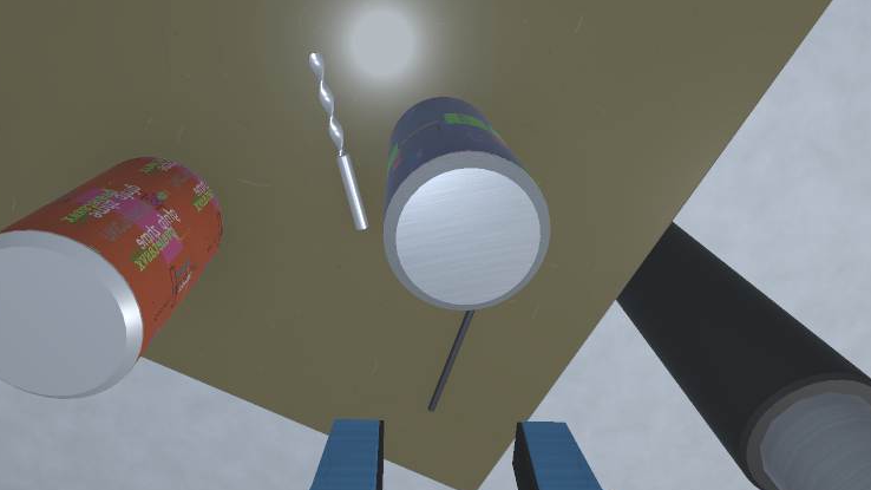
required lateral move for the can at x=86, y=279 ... Left
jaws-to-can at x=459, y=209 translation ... 9 mm right, 13 mm up and 92 mm forward
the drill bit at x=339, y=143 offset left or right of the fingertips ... 40 mm left
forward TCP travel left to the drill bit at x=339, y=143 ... 220 mm
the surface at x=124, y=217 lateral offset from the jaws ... 115 mm left
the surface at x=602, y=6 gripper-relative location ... 84 mm right, 63 mm up and 229 mm forward
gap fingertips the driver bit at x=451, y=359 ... 248 mm
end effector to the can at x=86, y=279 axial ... 102 mm
